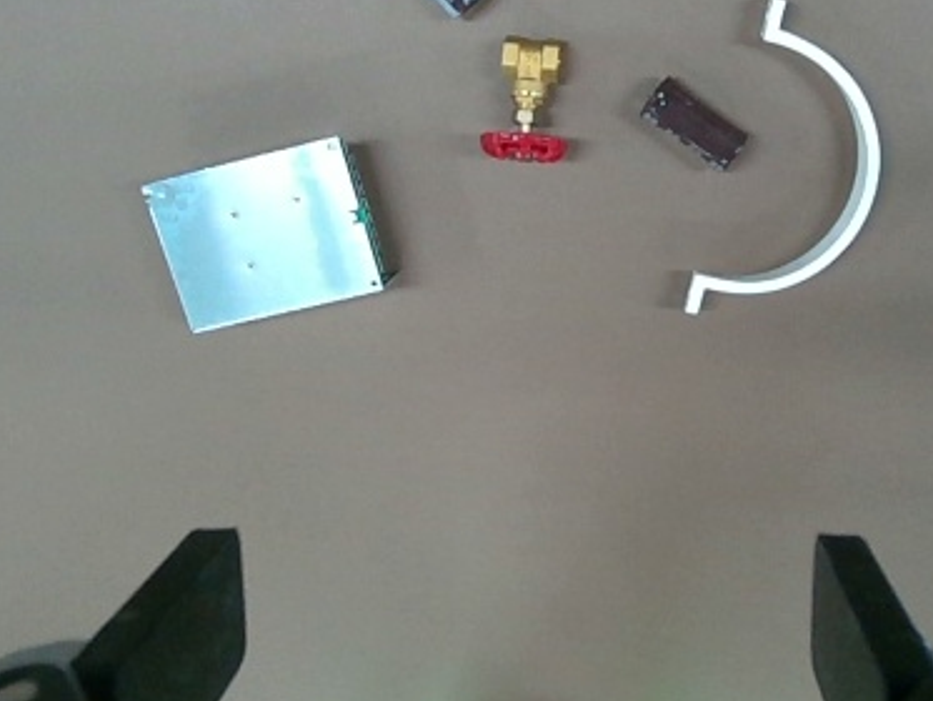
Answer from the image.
Before I do anything, I need to know how wide the metal plate near x=266, y=236 is. Report lengths in cm. 13 centimeters
I want to know how far the metal plate near x=266, y=236 is from the camera. Report lengths in cm. 59 centimeters
I'd like the distance from the camera to the curved white clip. Report lengths in cm. 58 centimeters
